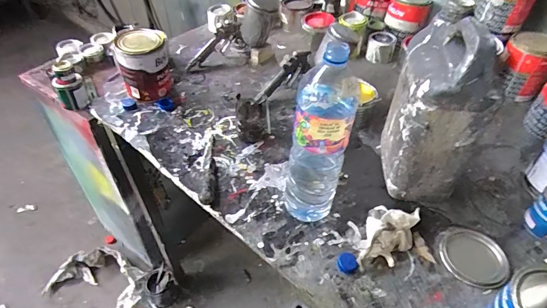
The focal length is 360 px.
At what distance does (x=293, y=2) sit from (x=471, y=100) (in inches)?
30.07

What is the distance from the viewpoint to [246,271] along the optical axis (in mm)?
1549

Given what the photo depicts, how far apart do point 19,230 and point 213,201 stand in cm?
157.7

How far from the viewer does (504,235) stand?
2.068ft

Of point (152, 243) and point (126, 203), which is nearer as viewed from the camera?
point (126, 203)

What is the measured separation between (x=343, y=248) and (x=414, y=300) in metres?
0.13

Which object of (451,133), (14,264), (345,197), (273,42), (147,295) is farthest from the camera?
(14,264)

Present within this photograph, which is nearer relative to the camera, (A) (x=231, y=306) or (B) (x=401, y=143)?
(B) (x=401, y=143)

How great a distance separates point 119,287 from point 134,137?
0.99m

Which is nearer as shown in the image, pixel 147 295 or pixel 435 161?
pixel 435 161

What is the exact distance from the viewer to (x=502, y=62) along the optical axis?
0.86 meters

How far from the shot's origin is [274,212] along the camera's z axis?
2.116 feet

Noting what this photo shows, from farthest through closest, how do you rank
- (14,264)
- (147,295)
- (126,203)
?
(14,264), (147,295), (126,203)

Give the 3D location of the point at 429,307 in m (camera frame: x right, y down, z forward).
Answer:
(0.236, 0.231, 0.541)

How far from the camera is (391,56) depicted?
3.226ft

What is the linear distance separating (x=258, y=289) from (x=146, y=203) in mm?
667

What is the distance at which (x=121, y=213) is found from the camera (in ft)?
4.28

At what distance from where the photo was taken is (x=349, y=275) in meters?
0.56

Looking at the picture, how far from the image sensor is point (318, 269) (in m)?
0.57

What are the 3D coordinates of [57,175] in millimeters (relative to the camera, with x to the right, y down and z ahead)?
(-1069, 106, 1769)

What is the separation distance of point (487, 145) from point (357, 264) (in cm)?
43.0

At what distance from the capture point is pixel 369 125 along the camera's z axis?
2.687 ft

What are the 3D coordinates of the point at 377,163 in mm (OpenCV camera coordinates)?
(213, 19, 733)
